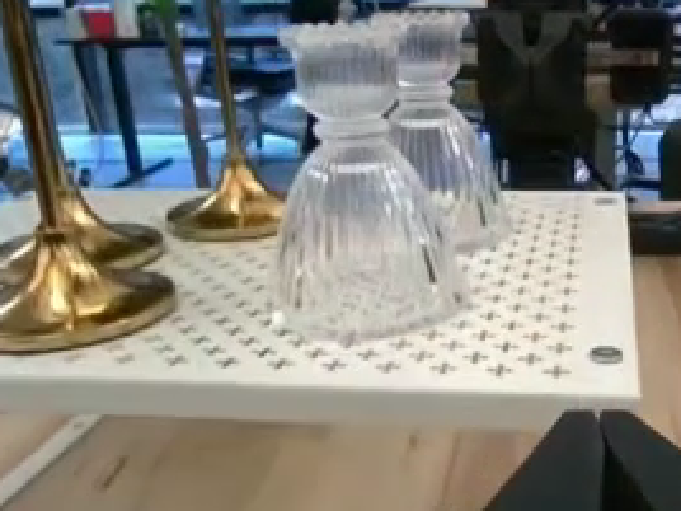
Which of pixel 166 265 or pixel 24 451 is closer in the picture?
pixel 166 265

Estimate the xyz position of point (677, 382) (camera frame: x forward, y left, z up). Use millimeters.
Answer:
(505, -219, -83)

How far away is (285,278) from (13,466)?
0.30 metres

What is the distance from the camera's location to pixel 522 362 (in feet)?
0.79

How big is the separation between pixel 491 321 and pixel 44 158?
15.5 centimetres

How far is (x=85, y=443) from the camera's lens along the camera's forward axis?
527 millimetres

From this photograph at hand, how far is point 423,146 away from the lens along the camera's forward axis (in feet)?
1.17

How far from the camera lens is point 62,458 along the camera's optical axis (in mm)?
514

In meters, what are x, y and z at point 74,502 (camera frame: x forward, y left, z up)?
(0.467, 0.137, -0.131)

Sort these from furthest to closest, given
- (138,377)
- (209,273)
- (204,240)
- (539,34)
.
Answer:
(539,34) → (204,240) → (209,273) → (138,377)

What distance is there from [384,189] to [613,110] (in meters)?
0.36

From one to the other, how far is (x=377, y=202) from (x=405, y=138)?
0.09 meters

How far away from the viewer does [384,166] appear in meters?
0.28

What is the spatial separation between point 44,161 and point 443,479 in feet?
0.83

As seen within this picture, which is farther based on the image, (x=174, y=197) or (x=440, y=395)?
(x=174, y=197)

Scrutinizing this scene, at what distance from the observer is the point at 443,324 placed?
27.5cm

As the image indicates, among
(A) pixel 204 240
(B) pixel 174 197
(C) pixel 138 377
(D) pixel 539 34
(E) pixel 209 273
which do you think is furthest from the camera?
(D) pixel 539 34

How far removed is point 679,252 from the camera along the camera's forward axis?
2.456 ft

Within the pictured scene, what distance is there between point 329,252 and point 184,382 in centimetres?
6.0

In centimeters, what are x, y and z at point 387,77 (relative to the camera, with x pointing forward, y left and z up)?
(27.1, -1.6, 5.7)

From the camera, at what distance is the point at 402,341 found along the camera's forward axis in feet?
0.87

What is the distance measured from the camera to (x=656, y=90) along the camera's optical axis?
0.57 metres

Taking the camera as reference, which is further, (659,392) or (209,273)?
(659,392)
